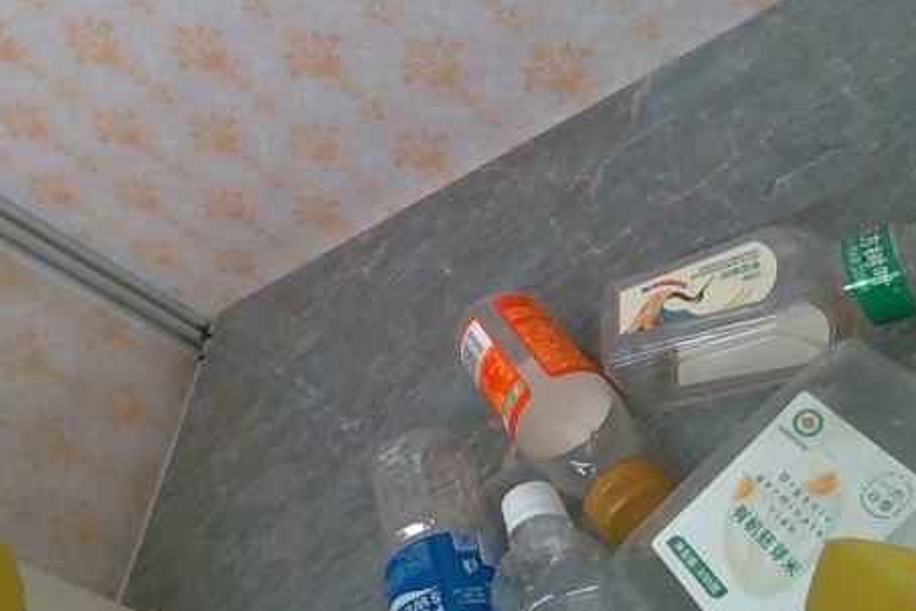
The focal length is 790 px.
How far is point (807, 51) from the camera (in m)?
0.470
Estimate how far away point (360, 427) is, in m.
0.594
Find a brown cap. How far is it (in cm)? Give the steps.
Position in the image: (635, 486)
Edge pixels: (594, 525), (656, 464)
Size in the image = sqrt((656 - 594)^2 + (525 - 464)^2) = 87 px
Physical size ≈ 3.9 cm
Distance = focal length * physical size / size in the image = 790 * 3.9 / 87 = 35.4 cm
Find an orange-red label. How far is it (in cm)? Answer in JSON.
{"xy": [559, 357], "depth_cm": 41.3}
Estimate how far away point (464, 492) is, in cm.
42.3
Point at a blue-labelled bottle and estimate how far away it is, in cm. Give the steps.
Position in the image: (437, 529)
Edge pixels: (387, 599), (489, 585)
Size in the image = sqrt((489 - 387)^2 + (599 - 585)^2) = 103 px
Physical size ≈ 5.2 cm
Distance = focal length * physical size / size in the image = 790 * 5.2 / 103 = 39.9 cm
